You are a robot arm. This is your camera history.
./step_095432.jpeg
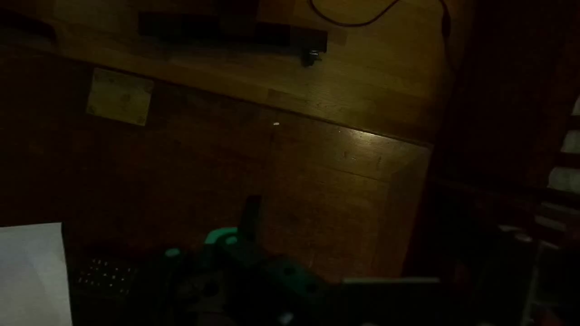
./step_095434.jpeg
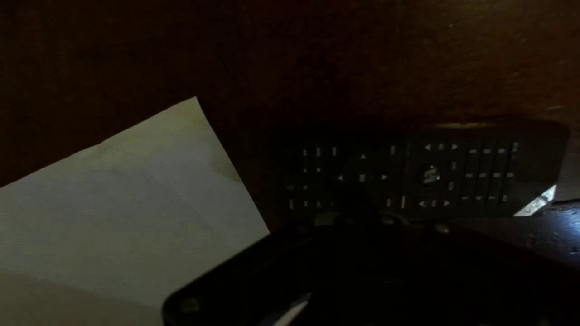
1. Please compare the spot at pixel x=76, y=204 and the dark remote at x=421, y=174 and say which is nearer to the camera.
dark remote at x=421, y=174
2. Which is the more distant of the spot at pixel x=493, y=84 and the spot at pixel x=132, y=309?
spot at pixel x=132, y=309
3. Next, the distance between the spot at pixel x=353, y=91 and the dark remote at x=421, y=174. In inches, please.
2.4
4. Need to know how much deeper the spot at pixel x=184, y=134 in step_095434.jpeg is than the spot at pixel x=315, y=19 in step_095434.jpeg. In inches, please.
1.1
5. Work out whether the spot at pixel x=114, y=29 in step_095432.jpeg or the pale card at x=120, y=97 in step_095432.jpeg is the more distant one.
spot at pixel x=114, y=29 in step_095432.jpeg
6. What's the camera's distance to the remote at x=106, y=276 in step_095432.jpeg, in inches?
18.8
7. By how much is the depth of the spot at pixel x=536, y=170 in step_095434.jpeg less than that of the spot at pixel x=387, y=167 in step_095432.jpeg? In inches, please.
13.7
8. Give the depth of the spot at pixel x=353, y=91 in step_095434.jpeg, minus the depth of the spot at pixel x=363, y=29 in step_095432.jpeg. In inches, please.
-21.3
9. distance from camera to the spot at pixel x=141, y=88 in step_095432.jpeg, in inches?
18.3
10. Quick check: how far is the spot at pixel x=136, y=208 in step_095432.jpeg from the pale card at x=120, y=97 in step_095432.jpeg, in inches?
6.3
